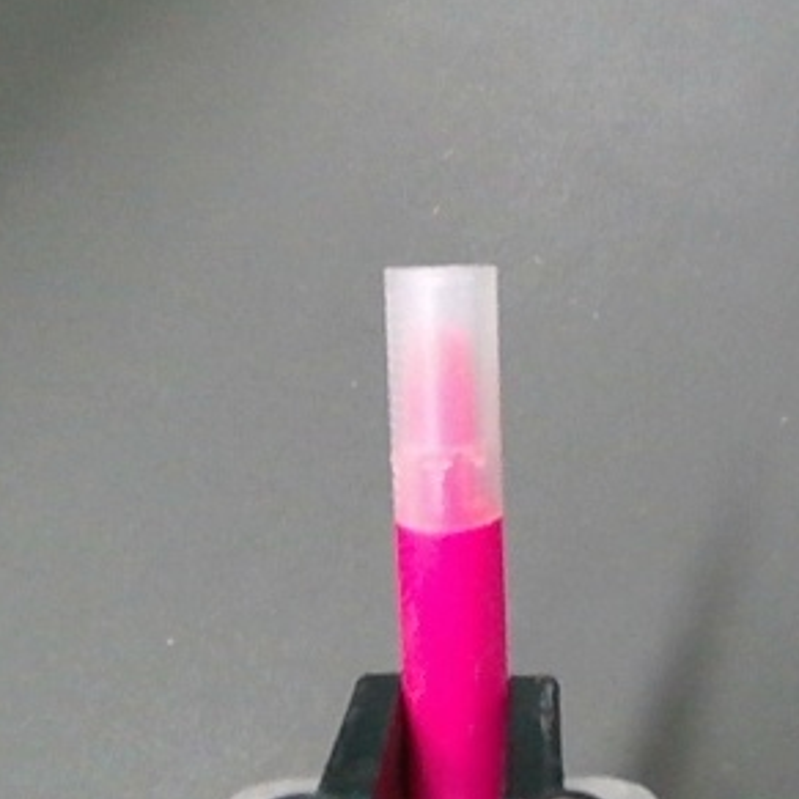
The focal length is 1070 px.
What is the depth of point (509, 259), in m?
0.396
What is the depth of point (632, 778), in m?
0.308
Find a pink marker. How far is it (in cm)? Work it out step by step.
Location: (443, 339)
Edges: (402, 651), (503, 648)
Size in the image = √((503 − 402)² + (651 − 648)²) = 101 px
True size ≈ 1.4 cm
Distance from the camera = focal length × true size ÷ size in the image = 1070 × 1.4 ÷ 101 = 14.8 cm
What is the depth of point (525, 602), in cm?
33.3
